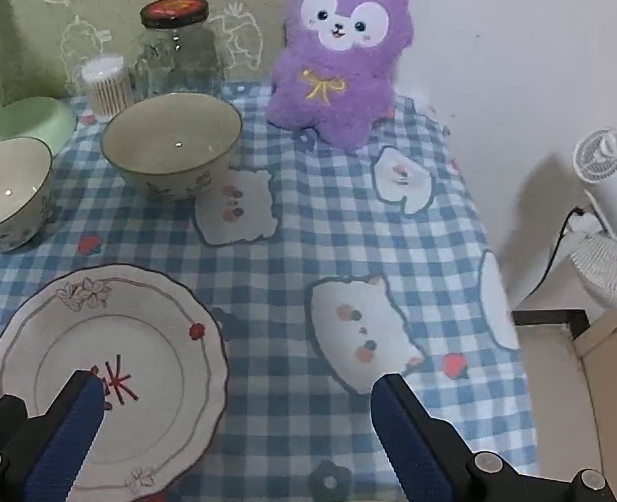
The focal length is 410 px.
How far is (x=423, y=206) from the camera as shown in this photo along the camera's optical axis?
38.6 centimetres

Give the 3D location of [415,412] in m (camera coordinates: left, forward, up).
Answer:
(-0.028, 0.094, -0.039)

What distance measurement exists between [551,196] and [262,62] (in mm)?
596

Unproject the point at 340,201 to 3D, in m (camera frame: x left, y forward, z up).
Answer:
(-0.031, 0.386, 0.047)

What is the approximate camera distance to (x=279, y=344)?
0.958ft

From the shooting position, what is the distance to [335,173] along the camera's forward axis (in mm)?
409

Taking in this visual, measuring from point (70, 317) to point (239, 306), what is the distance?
0.132m

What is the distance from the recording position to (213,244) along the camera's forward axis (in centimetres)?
33.9

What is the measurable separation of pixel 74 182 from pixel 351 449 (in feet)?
1.194

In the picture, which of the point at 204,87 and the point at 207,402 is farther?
the point at 204,87

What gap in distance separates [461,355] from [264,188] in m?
0.232

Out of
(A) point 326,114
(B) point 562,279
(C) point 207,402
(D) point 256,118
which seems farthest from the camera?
(B) point 562,279

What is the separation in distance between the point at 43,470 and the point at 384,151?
1.394 feet

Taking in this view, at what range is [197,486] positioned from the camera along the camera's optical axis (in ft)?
0.728

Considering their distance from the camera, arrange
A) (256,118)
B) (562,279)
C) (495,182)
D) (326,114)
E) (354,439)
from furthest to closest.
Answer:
(562,279)
(495,182)
(256,118)
(326,114)
(354,439)

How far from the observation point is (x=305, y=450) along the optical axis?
0.247 metres

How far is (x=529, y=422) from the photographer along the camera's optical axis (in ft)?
0.898

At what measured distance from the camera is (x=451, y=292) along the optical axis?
0.339 meters

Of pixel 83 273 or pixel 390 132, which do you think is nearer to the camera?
pixel 83 273

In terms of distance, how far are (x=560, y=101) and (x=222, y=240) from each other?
22.17 inches

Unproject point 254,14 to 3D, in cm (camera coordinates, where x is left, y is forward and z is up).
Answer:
(5.2, 42.0, 28.1)

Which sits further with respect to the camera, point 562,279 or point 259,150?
point 562,279

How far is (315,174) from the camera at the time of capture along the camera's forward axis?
1.329 feet
